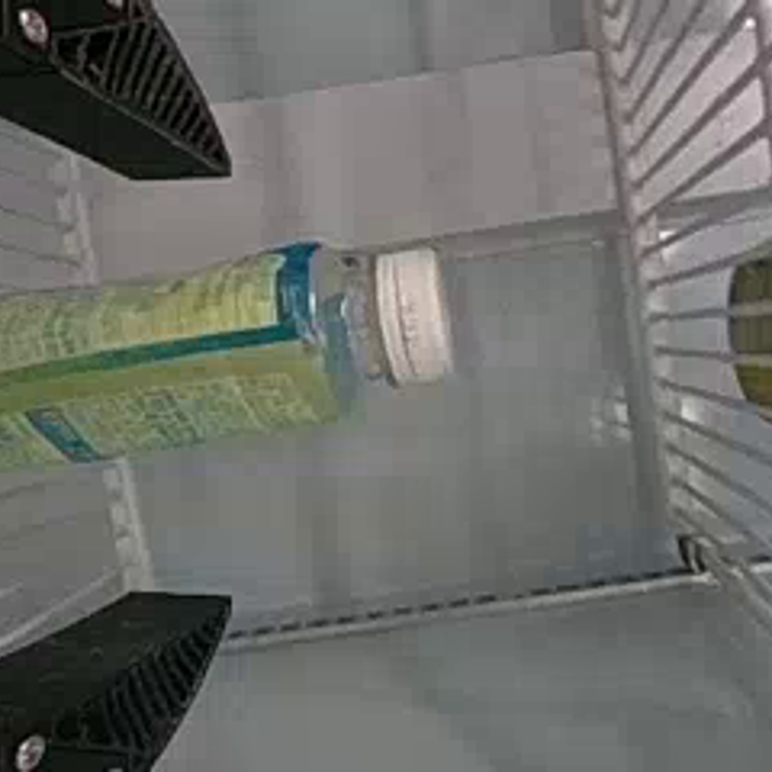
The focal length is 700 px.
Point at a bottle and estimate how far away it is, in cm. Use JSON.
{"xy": [72, 377], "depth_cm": 19.1}
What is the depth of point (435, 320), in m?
0.198
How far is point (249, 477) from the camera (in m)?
0.374
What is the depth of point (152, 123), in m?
0.156
